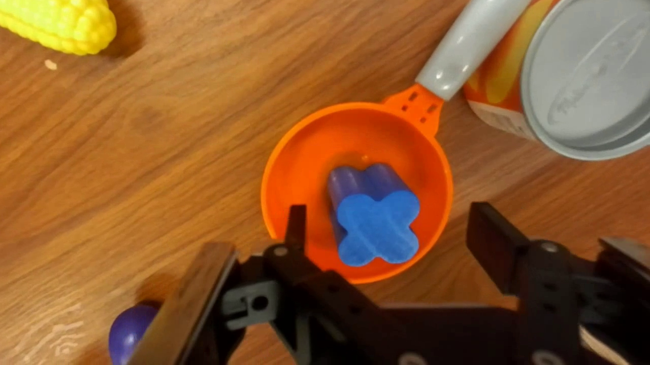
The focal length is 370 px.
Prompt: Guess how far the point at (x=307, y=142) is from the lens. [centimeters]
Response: approx. 20.3cm

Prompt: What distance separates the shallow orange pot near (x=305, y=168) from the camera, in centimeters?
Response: approx. 21.2cm

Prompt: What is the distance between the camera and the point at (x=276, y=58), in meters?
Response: approx. 0.195m

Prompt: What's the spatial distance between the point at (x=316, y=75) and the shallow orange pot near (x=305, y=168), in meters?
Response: approx. 0.051m

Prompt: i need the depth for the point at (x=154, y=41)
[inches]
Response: approx. 7.5in

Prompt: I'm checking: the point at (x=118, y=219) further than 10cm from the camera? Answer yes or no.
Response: yes

